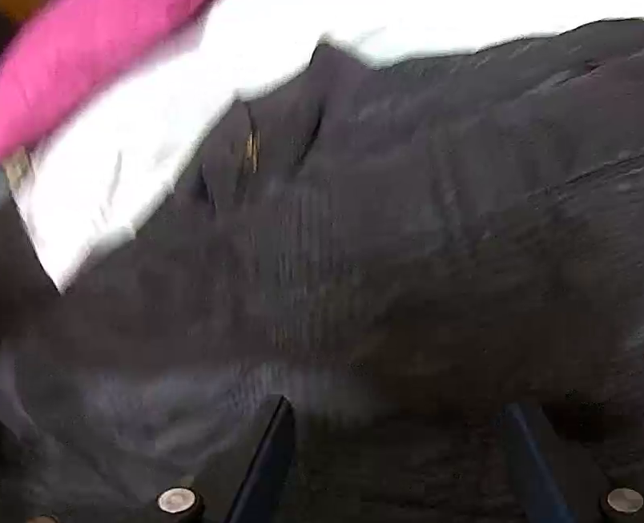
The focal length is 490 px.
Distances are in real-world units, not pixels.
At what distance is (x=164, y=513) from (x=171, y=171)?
40.8 cm

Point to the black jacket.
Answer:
(507, 271)

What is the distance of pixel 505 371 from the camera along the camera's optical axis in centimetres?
12.0

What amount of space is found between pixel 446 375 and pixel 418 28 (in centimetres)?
28.1

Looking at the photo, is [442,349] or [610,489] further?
[442,349]

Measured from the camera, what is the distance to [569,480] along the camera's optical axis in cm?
7.3

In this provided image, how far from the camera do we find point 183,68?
0.47 meters

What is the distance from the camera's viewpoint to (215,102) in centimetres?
44.2

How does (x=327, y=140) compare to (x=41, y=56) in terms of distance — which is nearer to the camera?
(x=327, y=140)

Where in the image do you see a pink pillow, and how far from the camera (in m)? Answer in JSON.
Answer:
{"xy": [121, 30], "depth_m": 0.439}

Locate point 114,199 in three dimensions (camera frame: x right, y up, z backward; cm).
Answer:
(-23.5, 6.9, -52.0)

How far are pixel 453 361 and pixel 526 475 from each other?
0.154ft

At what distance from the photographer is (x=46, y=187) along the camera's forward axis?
59.2cm

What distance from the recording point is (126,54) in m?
0.46

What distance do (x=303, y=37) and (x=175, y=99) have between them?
143mm

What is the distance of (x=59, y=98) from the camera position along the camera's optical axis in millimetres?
512

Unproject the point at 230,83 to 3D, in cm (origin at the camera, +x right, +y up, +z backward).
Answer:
(-9.0, 16.6, -44.0)

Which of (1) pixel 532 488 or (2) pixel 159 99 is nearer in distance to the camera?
(1) pixel 532 488

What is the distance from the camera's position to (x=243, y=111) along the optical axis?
0.35 metres
